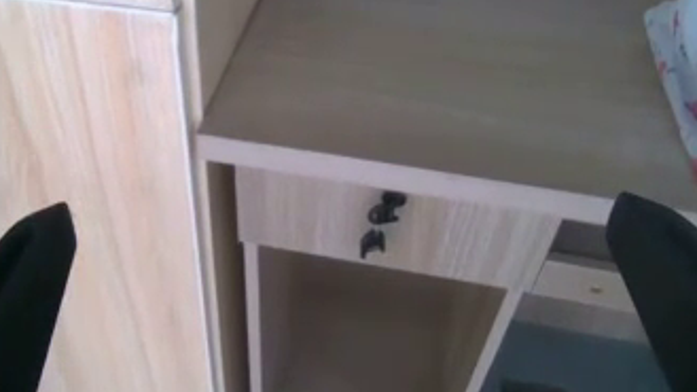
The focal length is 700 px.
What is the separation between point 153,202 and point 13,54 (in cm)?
17.8

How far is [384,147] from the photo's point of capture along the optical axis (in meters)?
0.59

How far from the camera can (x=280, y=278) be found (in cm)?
87.8

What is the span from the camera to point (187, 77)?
1.830ft

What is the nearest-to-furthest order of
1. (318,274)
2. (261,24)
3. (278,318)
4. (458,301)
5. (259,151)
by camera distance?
(259,151) → (261,24) → (278,318) → (458,301) → (318,274)

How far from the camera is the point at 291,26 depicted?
0.71 meters

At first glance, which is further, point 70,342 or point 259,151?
point 70,342

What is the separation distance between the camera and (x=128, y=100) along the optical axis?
0.56m

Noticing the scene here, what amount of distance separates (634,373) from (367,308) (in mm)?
481

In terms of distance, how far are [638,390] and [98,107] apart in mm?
1030

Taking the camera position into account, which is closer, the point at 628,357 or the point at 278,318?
the point at 278,318

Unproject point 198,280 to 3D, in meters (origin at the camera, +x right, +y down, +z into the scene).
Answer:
(-0.159, 0.091, 0.711)

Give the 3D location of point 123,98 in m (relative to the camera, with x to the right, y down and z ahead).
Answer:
(-0.186, -0.080, 0.562)

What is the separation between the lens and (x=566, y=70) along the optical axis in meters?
0.69

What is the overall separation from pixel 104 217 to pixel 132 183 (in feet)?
0.21

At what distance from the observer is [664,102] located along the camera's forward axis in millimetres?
674

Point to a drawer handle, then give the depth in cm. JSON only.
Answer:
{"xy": [380, 219], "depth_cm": 61.6}

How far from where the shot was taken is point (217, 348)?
80.3 centimetres
